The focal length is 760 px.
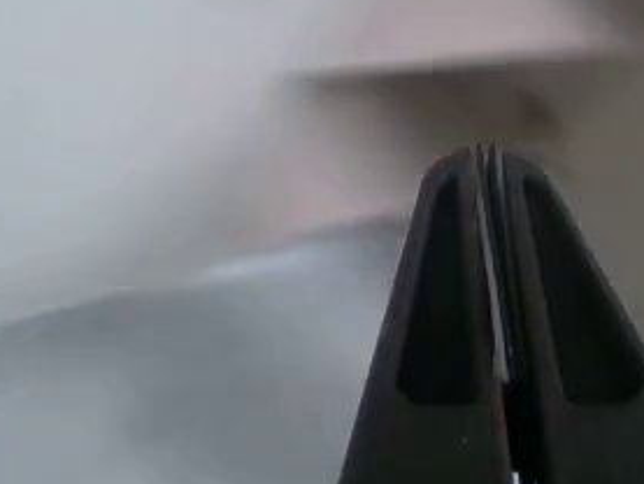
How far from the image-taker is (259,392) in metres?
0.785

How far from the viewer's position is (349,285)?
86.8cm

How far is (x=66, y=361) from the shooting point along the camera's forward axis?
73.3 centimetres

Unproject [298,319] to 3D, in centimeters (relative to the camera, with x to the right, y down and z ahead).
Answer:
(-2.1, 8.3, 82.8)

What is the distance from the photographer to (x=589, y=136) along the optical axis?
2.484 feet

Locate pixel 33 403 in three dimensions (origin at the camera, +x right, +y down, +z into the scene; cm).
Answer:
(-24.9, 14.2, 71.3)

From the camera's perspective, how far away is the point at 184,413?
75.4 cm

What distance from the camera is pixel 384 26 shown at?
52.2 cm

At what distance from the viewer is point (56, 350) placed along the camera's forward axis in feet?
2.407

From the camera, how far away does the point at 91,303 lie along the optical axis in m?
0.765

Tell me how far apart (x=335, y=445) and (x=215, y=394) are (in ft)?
0.442

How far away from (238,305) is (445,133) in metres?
0.309

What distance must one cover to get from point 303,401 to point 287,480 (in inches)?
3.09

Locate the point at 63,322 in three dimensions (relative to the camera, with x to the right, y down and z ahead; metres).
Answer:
(-0.235, 0.074, 0.745)

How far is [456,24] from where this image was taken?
1.813 feet
